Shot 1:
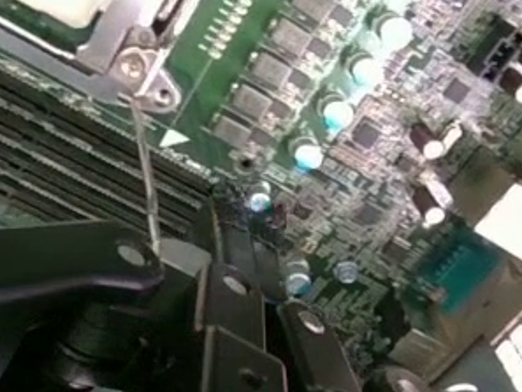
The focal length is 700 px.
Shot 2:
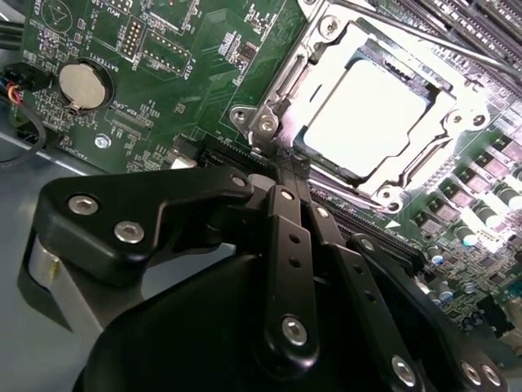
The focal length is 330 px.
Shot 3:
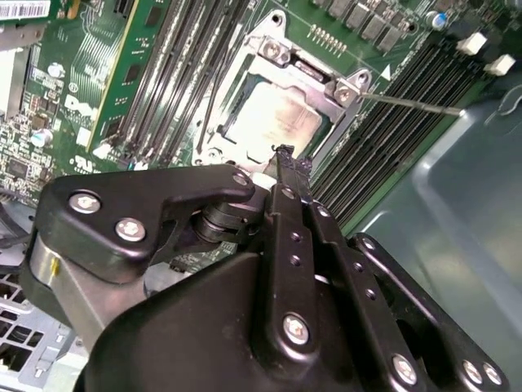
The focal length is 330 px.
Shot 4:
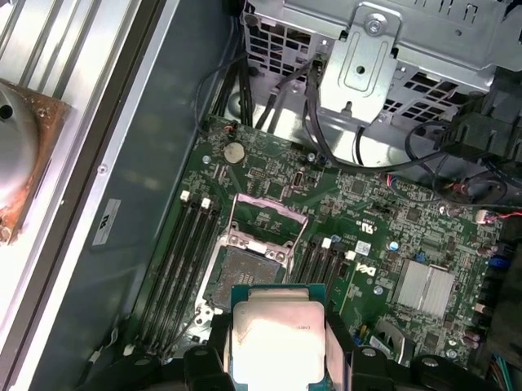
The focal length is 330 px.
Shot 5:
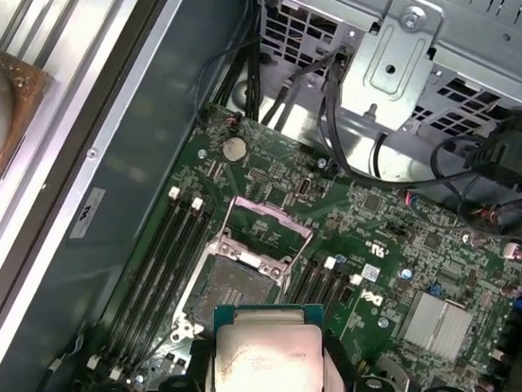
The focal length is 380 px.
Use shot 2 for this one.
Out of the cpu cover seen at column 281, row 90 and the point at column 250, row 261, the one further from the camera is the cpu cover seen at column 281, row 90.
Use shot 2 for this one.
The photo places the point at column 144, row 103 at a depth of 14.9 cm.
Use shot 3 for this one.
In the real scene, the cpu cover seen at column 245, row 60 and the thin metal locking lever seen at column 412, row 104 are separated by 9.5 cm, point to point.
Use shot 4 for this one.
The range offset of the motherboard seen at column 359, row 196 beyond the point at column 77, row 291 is 11.8 cm.
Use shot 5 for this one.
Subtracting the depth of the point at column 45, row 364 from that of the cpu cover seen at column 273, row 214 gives 7.1 cm.
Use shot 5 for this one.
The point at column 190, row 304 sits 30.3 cm from the camera.
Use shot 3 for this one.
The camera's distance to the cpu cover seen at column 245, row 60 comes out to 17.2 cm.
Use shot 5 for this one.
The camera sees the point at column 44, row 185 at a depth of 16.0 cm.
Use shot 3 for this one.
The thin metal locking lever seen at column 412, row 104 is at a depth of 18.0 cm.
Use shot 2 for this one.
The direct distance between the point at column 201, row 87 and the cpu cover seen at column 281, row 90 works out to 3.6 cm.
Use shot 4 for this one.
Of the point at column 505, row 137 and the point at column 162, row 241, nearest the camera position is the point at column 505, row 137.
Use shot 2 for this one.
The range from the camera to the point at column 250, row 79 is 14.1 cm.
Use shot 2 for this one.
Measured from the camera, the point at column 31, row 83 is 13.4 cm away.
